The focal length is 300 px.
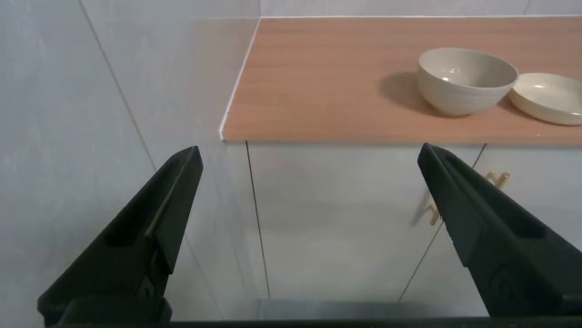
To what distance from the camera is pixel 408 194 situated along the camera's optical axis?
0.56m

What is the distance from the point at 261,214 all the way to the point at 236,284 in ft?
0.49

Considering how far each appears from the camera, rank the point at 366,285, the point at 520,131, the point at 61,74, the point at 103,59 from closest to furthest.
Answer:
the point at 61,74, the point at 103,59, the point at 520,131, the point at 366,285

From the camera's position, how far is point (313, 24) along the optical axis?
823 mm

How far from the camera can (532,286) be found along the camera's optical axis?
0.231 ft

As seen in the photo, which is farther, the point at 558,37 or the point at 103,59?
the point at 558,37

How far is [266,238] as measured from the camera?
2.166 ft

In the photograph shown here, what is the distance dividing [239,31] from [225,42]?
0.370 feet

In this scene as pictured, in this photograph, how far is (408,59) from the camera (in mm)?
656

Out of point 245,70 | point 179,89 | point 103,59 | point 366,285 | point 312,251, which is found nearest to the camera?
point 103,59

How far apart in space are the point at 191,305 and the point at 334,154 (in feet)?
0.98

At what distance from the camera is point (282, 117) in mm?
465

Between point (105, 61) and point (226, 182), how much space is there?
31.3 cm

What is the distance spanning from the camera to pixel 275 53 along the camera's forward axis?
2.214 ft

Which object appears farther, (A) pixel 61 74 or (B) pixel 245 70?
(B) pixel 245 70

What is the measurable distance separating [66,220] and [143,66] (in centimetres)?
13.7

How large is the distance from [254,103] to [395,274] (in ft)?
1.99

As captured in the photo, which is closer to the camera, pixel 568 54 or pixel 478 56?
pixel 478 56

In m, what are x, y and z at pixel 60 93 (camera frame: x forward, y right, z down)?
(0.161, -0.127, -0.041)

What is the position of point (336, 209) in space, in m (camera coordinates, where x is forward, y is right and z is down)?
(0.589, 0.090, 0.082)

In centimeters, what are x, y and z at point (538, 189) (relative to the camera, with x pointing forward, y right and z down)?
(55.1, 46.7, 4.2)

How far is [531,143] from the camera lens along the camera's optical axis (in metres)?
0.45

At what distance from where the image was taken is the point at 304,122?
45.5cm
